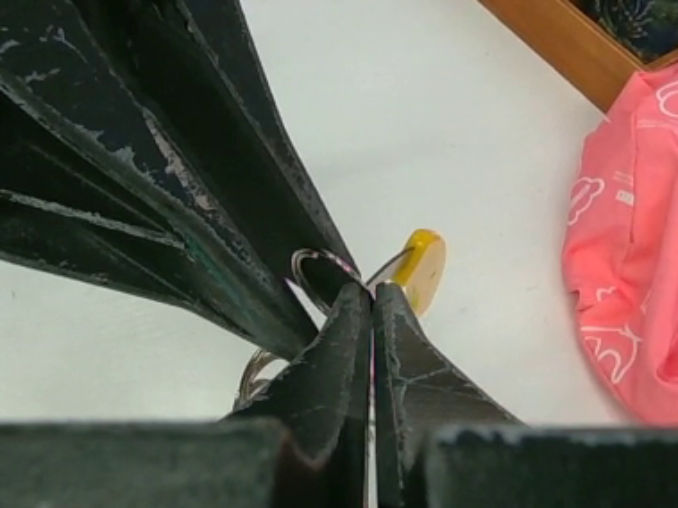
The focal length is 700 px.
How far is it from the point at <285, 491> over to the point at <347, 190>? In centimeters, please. 38.5
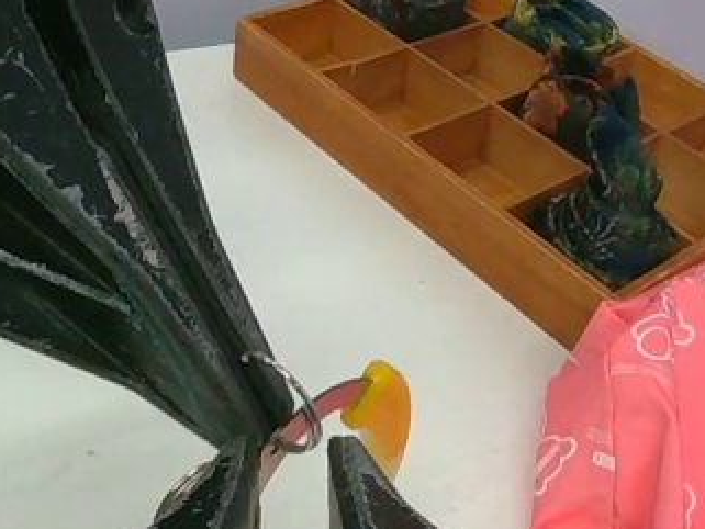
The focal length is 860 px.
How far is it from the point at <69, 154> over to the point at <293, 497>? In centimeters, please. 29.7
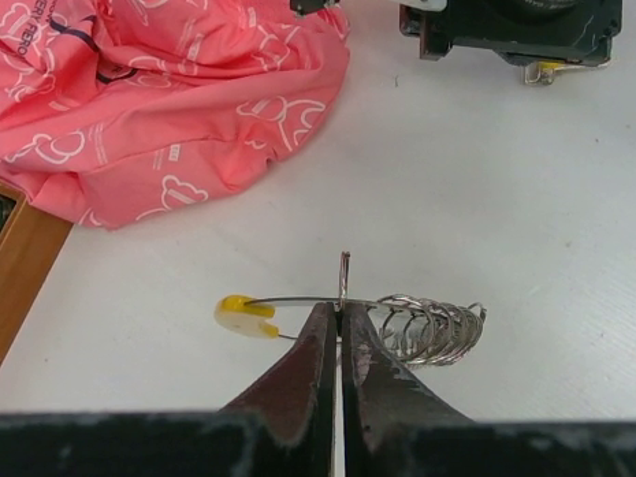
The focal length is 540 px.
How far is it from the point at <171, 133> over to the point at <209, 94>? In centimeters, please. 3.4
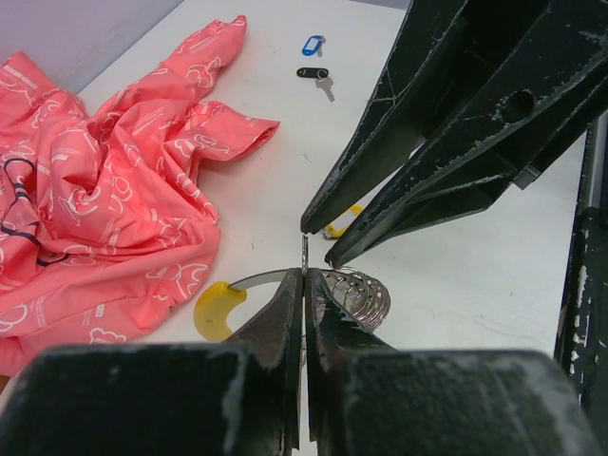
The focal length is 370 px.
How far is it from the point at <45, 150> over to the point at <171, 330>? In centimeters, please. 25.5
